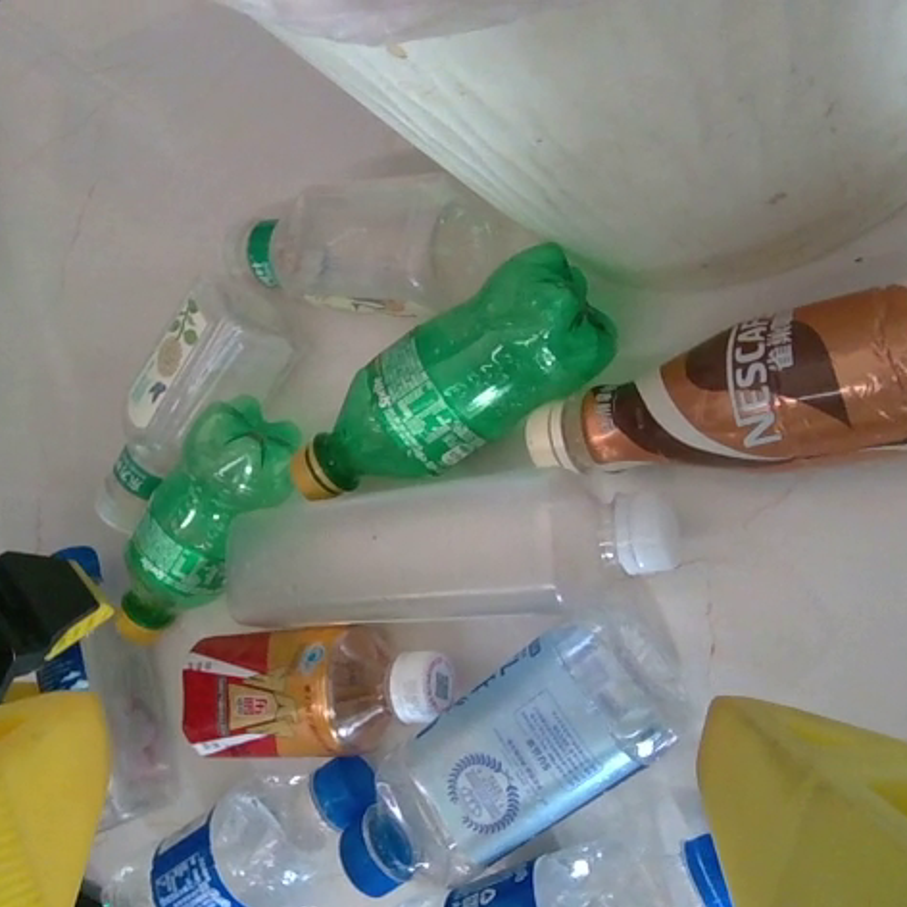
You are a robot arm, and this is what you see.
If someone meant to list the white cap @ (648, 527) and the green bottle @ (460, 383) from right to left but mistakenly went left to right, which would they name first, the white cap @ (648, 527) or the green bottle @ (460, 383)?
the green bottle

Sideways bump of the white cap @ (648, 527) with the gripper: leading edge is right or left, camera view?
right

